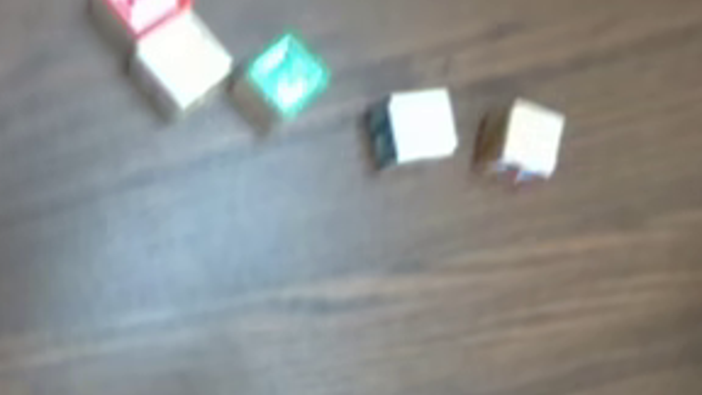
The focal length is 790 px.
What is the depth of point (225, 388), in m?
0.35
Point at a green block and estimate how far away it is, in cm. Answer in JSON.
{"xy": [286, 74], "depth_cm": 35.1}
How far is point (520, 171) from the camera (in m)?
0.41
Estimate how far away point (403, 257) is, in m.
0.40
